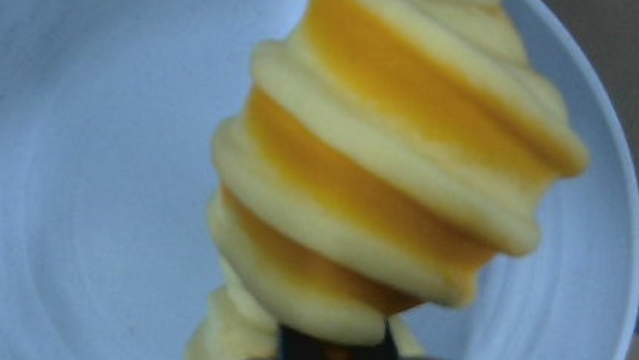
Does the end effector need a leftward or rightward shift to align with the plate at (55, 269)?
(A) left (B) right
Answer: (A) left
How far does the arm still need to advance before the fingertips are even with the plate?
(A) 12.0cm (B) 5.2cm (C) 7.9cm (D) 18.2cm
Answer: (B) 5.2cm
